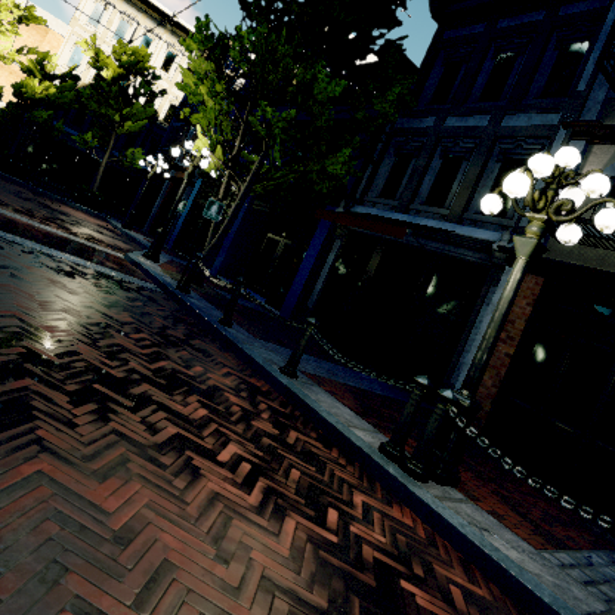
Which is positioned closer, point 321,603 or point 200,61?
point 321,603

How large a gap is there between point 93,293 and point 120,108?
57.3ft

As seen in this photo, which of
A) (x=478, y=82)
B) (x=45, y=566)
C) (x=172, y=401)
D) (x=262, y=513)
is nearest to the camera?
(x=45, y=566)

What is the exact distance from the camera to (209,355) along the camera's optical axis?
20.6ft

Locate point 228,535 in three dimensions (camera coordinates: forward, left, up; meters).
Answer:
(2.73, 0.44, -1.21)

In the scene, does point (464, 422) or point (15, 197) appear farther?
point (15, 197)

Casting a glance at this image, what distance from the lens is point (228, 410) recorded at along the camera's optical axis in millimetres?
4629

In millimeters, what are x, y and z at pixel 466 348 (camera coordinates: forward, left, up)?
(9701, -3115, -721)

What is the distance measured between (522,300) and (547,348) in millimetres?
905

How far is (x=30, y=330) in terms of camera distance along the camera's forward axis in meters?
4.20

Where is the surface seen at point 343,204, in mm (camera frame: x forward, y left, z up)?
(12969, -993, 2929)

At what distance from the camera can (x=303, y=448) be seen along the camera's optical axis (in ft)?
15.1

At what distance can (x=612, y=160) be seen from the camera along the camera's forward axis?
871 centimetres

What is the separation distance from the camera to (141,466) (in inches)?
117

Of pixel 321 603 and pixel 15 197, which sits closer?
pixel 321 603

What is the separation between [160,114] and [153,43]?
4.55 metres

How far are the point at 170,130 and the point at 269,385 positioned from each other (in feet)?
85.8

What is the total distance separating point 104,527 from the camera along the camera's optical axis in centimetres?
232

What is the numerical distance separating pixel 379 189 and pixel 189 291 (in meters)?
6.22

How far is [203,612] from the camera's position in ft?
7.04

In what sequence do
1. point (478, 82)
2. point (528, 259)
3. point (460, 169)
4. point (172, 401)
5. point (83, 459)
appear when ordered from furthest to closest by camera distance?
point (478, 82) > point (460, 169) > point (528, 259) > point (172, 401) > point (83, 459)

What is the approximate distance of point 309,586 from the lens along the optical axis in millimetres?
2672

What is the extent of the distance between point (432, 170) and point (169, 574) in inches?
441
